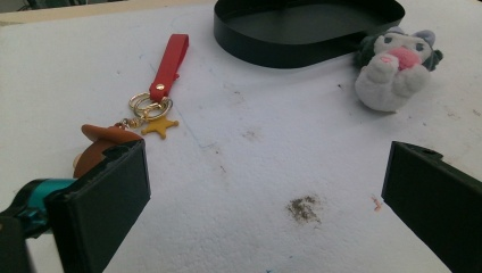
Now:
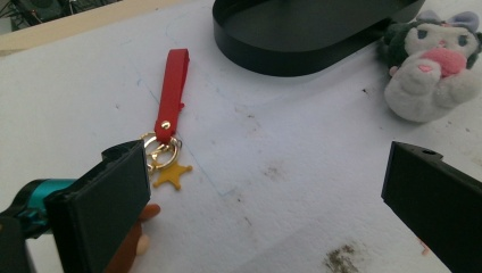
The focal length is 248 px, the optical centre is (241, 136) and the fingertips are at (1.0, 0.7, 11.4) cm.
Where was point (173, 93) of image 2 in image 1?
[170, 65]
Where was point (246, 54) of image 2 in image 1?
[239, 44]
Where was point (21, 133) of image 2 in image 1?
[26, 81]
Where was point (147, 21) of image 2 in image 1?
[155, 13]
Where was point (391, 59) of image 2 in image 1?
[363, 61]
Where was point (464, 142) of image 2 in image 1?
[420, 133]
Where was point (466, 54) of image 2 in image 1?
[422, 57]
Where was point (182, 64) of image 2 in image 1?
[182, 45]
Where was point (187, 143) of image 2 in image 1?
[176, 105]
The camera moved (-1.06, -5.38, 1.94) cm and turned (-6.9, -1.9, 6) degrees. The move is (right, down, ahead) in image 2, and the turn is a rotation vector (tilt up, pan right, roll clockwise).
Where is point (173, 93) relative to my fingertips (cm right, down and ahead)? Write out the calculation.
In image 1: (170, 65)
Lens distortion: small
With the camera's turn undone = (170, 65) rotated by (6.9, 1.9, -6) degrees = (167, 40)
Shift in y = 40 - 93 = -53 px
Pixels from centre = 40 - 136 = -96 px
Depth = (focal length * move down - pixels from centre * move ahead) / shift = (248 * (-5.38) - (-96) * 1.94) / (-53) = (-1334.24 - (-186.24)) / (-53) = -1148 / (-53) = 21.7 cm
Right of the camera = (x - centre x) * depth / focal length = (173 - 241) * 21.7 / 248 = -5.9 cm
Down from the camera = (y - centre y) * depth / focal length = (93 - 136) * 21.7 / 248 = -3.8 cm
Offset = (right, down, depth) - fingertips = (-5.9, -3.8, 21.7) - (1.0, 0.7, 11.4) = (-6.9, -4.5, 10.3) cm
Between the fingers? no
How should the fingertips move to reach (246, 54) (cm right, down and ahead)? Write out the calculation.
In image 1: (239, 44)
Lens distortion: small
With the camera's turn undone = (239, 44) rotated by (6.9, 1.9, -6) degrees = (236, 9)
Shift in y = 9 - 54 = -45 px
Pixels from centre = 9 - 136 = -127 px
Depth = (focal length * move down - pixels from centre * move ahead) / shift = (248 * (-5.38) - (-127) * 1.94) / (-45) = (-1334.24 - (-246.38)) / (-45) = -1087.86 / (-45) = 24.2 cm
Right of the camera = (x - centre x) * depth / focal length = (246 - 241) * 24.2 / 248 = 0.5 cm
Down from the camera = (y - centre y) * depth / focal length = (54 - 136) * 24.2 / 248 = -8.0 cm
Offset = (right, down, depth) - fingertips = (0.5, -8.0, 24.2) - (1.0, 0.7, 11.4) = (-0.5, -8.7, 12.8) cm
Between the fingers? no
